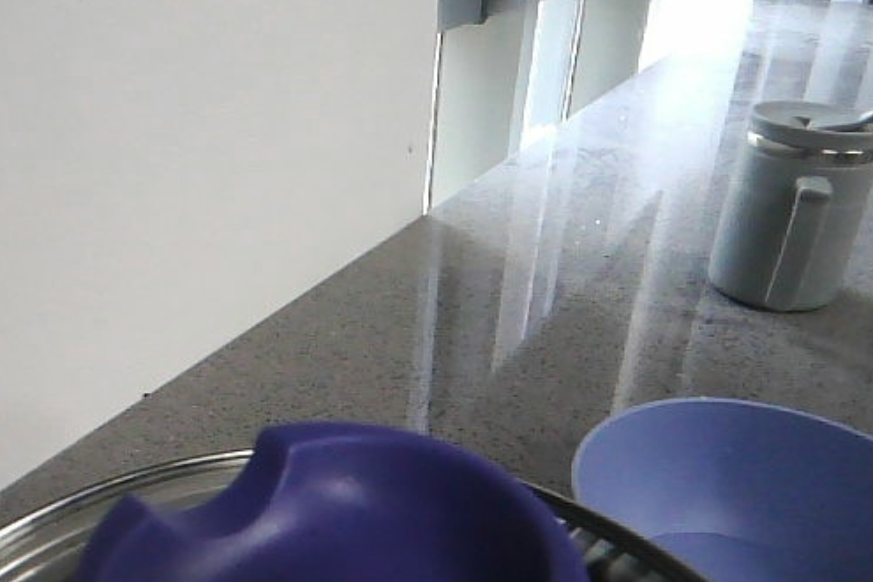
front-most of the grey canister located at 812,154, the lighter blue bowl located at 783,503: The lighter blue bowl
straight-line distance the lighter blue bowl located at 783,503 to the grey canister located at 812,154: 27.9 cm
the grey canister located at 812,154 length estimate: 14.0 cm
